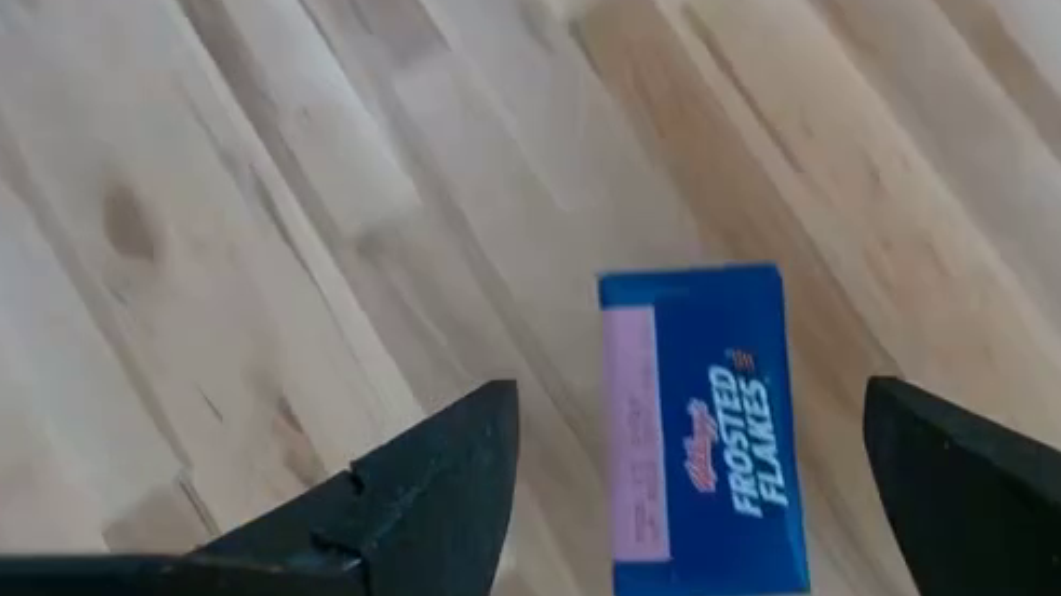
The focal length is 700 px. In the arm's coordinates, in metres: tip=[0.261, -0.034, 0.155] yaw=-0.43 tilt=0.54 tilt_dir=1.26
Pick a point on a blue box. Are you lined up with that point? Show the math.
Blue box: pixel (692, 430)
Going straight down, the gripper lands at: (697, 407)
Error right in the picture ≈ -0.001 m
Error up in the picture ≈ -0.005 m
Picture right, in the arm's axes = (cos(yaw), sin(yaw)) = (cos(-0.43), sin(-0.43)) = (0.909, -0.417)
Picture up, in the arm's axes = (-sin(yaw), cos(yaw)) = (0.417, 0.909)
Move = error right × picture right + error up × picture up = -0.001 × (0.909, -0.417) + (-0.005) × (0.417, 0.909) = (-0.003, -0.004) m
Target = tip + move = (0.261, -0.034) + (-0.003, -0.004) = (0.258, -0.038) m
Length of the move = √((-0.003)² + (-0.004)²) = 0.005 m
Lined up (within 0.02 m)? 0.005 < 0.02, so yes
